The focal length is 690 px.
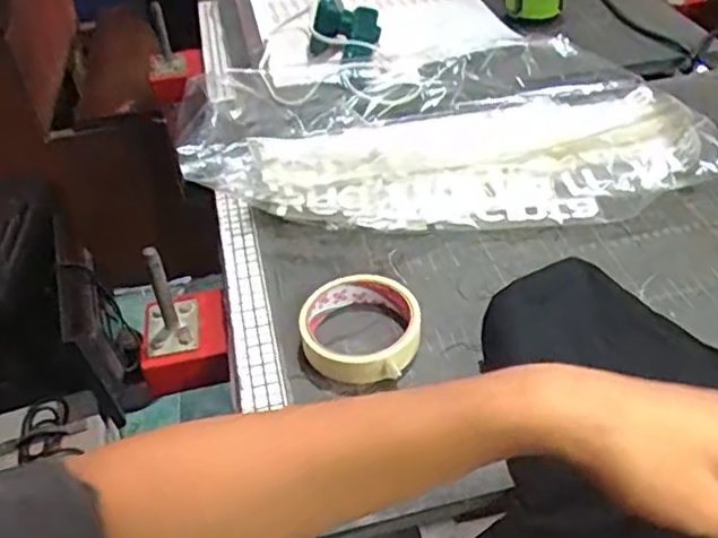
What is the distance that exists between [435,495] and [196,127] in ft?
1.420

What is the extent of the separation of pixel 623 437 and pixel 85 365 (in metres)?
1.299

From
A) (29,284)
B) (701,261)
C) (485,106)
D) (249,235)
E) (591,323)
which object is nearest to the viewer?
(591,323)

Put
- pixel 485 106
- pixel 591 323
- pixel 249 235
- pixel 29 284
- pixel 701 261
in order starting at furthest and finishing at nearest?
pixel 29 284 → pixel 485 106 → pixel 249 235 → pixel 701 261 → pixel 591 323

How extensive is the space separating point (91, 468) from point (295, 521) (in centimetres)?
10.9

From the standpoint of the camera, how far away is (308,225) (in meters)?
0.636

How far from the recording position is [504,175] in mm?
666

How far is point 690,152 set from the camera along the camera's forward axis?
0.630m

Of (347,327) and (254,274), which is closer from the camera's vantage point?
(347,327)

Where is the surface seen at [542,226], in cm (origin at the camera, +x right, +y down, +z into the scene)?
(16.7, -3.9, 62.5)

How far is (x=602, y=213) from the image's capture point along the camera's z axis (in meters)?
0.624

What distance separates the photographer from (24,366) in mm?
1380

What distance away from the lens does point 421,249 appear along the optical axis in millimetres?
612

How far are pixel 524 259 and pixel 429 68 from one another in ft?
1.012

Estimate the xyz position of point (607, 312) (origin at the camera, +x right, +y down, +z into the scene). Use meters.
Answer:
(0.189, 0.033, 0.522)

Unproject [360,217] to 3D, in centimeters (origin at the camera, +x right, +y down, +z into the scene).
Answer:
(0.1, -4.6, 62.6)

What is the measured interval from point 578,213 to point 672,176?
0.093 m

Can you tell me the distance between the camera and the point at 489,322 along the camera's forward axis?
0.499 m

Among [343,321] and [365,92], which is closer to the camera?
[343,321]

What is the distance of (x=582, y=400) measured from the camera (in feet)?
1.036

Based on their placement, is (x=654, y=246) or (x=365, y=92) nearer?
(x=654, y=246)

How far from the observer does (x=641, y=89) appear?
28.76 inches

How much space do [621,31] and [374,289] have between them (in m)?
0.654
